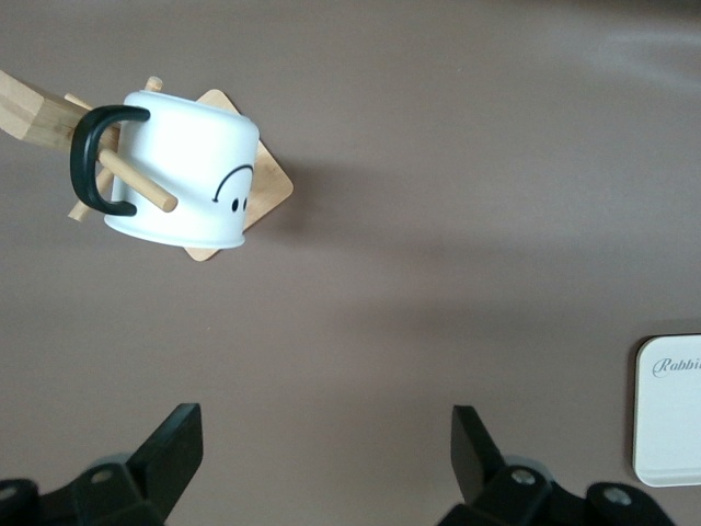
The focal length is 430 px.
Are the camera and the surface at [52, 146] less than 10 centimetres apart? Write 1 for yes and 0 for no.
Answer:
0
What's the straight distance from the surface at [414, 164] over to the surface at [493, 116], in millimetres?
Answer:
120
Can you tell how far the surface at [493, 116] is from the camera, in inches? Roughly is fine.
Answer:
22
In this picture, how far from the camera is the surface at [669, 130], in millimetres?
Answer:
561
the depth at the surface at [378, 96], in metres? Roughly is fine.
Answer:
0.54
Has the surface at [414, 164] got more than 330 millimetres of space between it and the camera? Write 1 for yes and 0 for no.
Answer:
1
